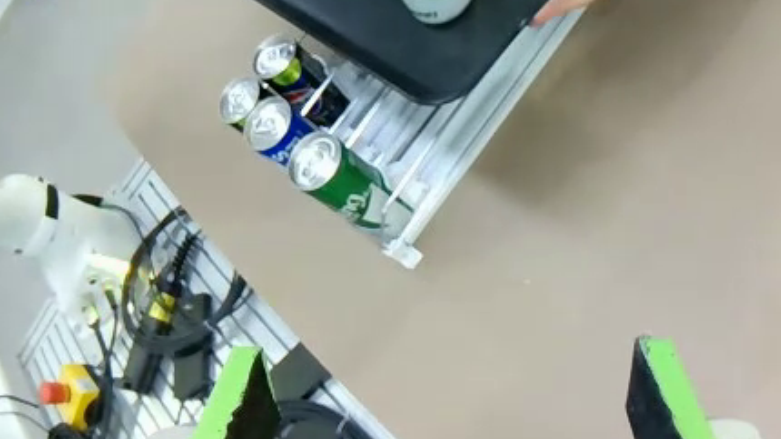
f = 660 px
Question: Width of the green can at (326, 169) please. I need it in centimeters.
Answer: 4.6 cm

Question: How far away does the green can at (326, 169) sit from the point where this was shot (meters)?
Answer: 0.511 m

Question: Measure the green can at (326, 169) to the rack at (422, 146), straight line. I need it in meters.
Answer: 0.156 m

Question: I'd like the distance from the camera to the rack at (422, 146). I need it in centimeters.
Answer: 65.1 cm

